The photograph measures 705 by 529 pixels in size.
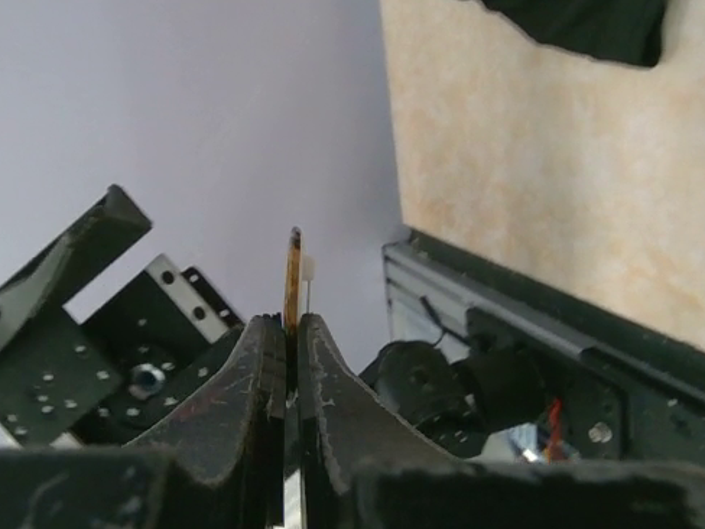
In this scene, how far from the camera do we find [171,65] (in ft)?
2.154

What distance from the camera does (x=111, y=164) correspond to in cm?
66.0

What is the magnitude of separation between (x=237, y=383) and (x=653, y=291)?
0.359m

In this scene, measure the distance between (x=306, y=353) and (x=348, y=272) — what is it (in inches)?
26.61

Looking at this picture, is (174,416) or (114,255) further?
(114,255)

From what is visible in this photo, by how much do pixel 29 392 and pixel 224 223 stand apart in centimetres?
48.6

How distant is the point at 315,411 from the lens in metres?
0.089

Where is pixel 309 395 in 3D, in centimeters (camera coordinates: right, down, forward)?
(-0.7, 2.0, 9.5)

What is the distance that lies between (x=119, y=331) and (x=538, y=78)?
33.8cm

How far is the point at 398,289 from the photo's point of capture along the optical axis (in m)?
0.777

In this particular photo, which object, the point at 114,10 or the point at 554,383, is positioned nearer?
the point at 554,383

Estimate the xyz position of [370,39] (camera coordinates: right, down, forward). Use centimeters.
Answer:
(2.0, -26.4, 72.8)

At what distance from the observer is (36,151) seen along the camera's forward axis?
2.065ft

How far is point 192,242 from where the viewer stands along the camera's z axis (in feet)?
2.332

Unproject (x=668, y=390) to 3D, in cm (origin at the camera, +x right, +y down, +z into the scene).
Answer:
(19.7, 7.9, 40.7)

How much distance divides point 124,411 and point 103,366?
28mm

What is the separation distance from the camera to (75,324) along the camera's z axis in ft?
0.801

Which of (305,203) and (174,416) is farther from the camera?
(305,203)

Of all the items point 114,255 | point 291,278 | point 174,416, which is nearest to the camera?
point 174,416

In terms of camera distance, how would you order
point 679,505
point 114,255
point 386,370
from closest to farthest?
point 679,505 → point 114,255 → point 386,370

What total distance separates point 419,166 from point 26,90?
0.415m

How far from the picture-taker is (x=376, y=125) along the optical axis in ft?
2.477

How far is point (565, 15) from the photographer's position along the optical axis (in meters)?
0.384
